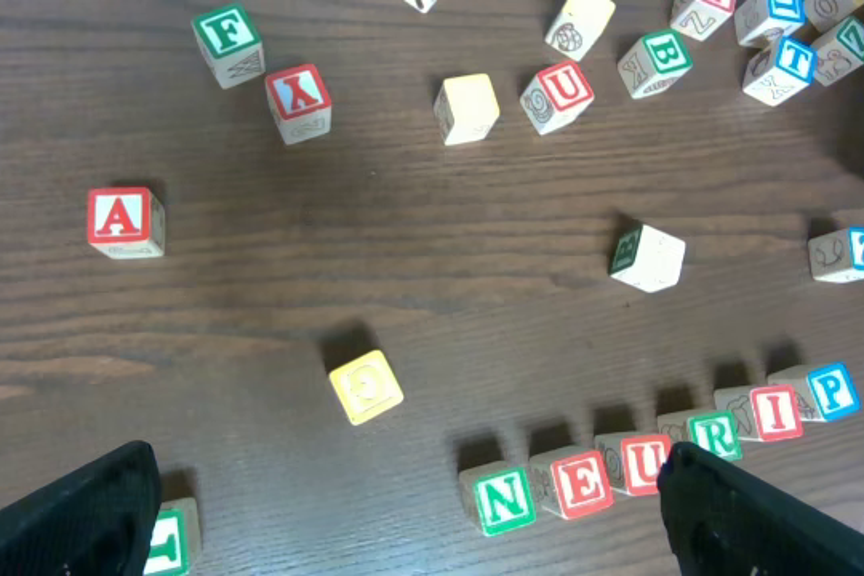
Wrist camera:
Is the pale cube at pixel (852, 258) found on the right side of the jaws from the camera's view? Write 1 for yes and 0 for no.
1
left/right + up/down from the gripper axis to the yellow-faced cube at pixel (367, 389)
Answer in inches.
Left by 0.8 in, down by 3.7 in.
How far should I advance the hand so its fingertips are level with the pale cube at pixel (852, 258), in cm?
24.3 cm.
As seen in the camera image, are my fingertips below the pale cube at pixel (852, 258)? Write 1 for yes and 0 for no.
1.
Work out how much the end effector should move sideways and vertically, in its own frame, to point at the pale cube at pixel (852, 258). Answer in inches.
Right by 11.6 in, down by 2.3 in.
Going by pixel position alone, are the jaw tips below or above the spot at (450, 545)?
Above.
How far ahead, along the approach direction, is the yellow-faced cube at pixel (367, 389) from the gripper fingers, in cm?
14.8 cm.
